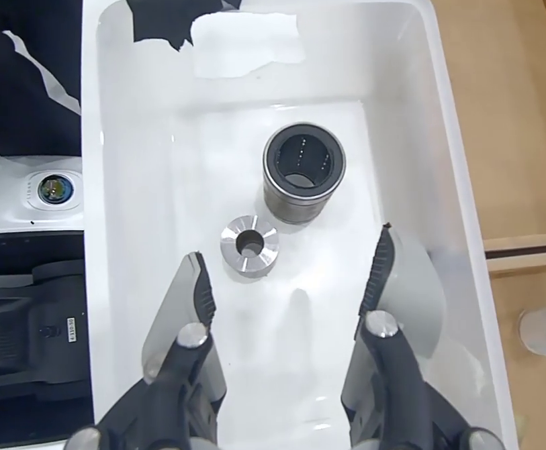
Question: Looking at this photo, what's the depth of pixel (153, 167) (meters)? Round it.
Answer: Around 0.27 m.

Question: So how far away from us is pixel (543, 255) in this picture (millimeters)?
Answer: It's 189 mm away.

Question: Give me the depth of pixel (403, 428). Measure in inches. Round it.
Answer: About 2 in.

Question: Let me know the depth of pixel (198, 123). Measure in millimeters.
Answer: Approximately 279 mm.

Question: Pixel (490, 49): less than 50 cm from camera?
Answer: yes

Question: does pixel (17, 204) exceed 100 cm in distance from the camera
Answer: no

